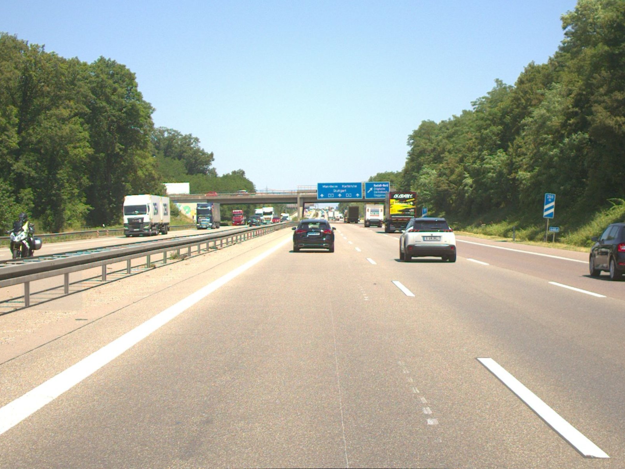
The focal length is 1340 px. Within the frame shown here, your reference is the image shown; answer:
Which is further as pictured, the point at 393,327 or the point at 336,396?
the point at 393,327

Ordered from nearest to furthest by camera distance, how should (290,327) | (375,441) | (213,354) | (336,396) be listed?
(375,441), (336,396), (213,354), (290,327)

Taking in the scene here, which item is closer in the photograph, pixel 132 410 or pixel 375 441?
pixel 375 441

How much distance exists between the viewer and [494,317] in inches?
796

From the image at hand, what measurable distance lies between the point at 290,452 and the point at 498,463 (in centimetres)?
135

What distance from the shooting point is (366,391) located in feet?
38.6

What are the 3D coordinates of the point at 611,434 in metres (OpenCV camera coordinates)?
(2.14, 1.42, 9.55)

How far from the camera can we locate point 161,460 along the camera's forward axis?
27.4ft

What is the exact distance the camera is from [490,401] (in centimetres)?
1111

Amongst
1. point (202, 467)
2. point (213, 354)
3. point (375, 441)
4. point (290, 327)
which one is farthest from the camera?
point (290, 327)

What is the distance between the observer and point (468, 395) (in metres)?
11.4

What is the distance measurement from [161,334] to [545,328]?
529 cm

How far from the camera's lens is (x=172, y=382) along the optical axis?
12.3m

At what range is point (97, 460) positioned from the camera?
848 cm

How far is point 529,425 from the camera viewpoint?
9903 mm

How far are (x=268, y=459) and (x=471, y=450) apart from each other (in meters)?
1.34

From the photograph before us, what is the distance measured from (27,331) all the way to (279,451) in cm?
919

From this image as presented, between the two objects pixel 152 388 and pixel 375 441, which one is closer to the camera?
pixel 375 441

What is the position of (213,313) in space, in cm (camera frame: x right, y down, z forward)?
(-153, 120, 2063)

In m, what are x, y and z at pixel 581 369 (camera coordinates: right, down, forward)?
(2.73, 1.37, 13.55)

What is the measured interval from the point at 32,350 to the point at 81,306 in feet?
23.6

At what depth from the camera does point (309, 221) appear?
2183 inches

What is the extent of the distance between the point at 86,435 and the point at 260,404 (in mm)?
2047
